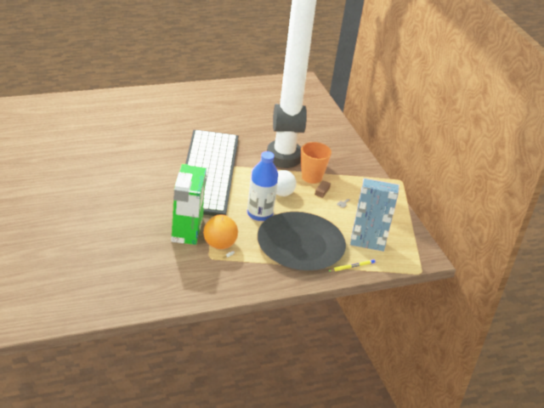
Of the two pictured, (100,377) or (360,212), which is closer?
(360,212)

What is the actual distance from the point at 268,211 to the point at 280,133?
26.9cm

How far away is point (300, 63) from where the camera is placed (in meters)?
2.307

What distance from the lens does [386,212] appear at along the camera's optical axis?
7.087 feet

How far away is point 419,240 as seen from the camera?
90.07 inches

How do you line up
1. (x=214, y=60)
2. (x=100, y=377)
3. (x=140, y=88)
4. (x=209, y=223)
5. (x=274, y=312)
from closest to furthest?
(x=209, y=223), (x=140, y=88), (x=100, y=377), (x=274, y=312), (x=214, y=60)

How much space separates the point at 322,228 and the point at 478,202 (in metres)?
0.424

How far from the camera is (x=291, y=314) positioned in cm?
324.7

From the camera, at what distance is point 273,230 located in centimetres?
223.5

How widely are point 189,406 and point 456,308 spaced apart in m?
0.927

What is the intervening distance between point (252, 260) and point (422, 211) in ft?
2.275

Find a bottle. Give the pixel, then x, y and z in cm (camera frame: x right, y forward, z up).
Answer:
[263,189], at (-2.2, 221.0, 3.7)

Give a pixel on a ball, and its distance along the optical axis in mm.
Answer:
[286, 184], 2320 mm

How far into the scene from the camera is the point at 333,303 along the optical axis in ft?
10.869

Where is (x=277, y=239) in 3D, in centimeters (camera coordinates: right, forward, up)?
(1.4, 221.9, -8.7)

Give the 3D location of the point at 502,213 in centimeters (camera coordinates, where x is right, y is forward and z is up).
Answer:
(57.7, 224.6, -2.4)

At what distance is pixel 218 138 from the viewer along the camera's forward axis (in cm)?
250.9

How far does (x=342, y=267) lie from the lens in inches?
84.98

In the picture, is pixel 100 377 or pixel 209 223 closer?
pixel 209 223
